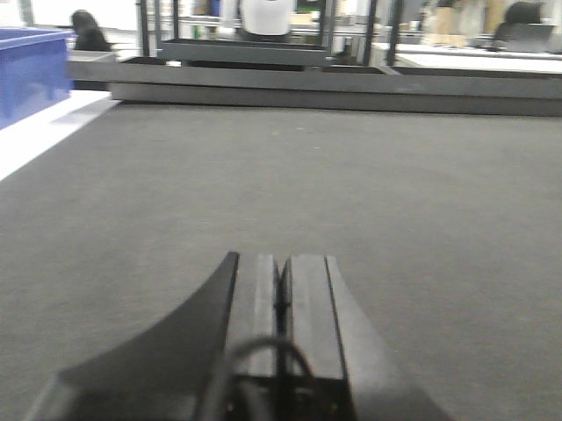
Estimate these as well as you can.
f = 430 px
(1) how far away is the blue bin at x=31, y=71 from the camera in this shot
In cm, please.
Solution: 99.2
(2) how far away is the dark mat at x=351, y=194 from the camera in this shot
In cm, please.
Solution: 56.3
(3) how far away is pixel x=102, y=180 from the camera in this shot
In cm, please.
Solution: 58.0
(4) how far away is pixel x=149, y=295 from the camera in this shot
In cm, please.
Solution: 35.4
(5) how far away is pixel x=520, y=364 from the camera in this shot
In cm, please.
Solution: 29.9
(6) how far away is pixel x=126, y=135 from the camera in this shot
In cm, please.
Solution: 77.0
